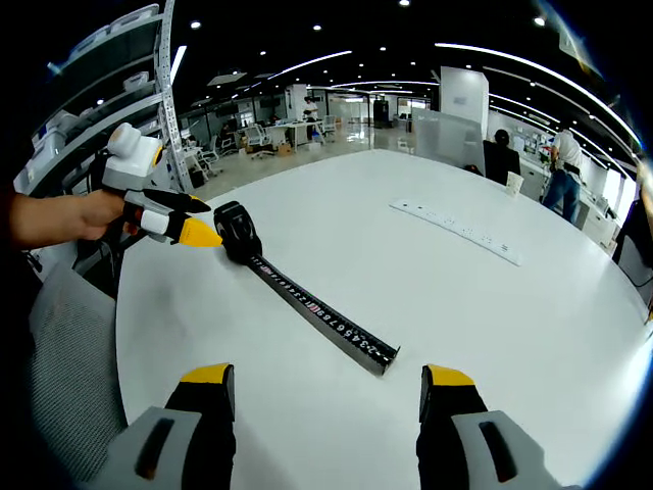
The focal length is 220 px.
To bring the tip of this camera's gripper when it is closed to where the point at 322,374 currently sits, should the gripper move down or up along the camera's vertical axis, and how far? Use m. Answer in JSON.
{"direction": "down", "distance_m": 0.045}

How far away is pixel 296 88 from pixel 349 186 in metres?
6.111

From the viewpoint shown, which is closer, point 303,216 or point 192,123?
point 303,216

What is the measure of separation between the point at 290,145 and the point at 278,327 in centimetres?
499.6

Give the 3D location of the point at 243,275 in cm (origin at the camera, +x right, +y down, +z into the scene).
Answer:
(-12.4, 2.1, 29.7)

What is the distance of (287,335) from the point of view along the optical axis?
0.219 metres

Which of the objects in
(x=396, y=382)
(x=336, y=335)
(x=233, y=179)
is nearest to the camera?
(x=396, y=382)

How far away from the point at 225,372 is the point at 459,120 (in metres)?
1.389

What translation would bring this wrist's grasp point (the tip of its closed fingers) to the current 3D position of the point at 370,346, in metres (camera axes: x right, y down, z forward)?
(0.035, 0.018, 0.061)

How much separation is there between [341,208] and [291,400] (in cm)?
36.7

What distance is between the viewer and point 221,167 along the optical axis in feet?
13.106

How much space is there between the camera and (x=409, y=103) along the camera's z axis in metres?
4.653

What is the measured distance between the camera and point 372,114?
4.986 metres

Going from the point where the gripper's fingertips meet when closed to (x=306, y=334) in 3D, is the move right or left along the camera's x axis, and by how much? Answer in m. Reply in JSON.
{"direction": "left", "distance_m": 0.027}

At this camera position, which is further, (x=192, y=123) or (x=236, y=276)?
(x=192, y=123)

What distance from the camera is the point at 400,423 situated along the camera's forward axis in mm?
140

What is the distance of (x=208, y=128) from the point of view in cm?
435.2

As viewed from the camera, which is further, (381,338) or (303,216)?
(303,216)

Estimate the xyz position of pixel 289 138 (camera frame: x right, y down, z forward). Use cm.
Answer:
(-90.6, -283.3, 437.0)

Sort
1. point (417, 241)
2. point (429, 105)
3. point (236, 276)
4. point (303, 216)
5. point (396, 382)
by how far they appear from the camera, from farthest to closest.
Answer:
1. point (429, 105)
2. point (303, 216)
3. point (417, 241)
4. point (236, 276)
5. point (396, 382)

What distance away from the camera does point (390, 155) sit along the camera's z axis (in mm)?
868

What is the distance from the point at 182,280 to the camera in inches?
11.56

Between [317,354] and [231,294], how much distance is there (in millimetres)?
146

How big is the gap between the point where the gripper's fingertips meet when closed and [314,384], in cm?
7.4

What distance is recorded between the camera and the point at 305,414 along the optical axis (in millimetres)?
152

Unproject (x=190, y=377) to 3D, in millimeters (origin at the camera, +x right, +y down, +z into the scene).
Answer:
(-65, 55, 75)

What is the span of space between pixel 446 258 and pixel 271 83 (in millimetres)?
6714
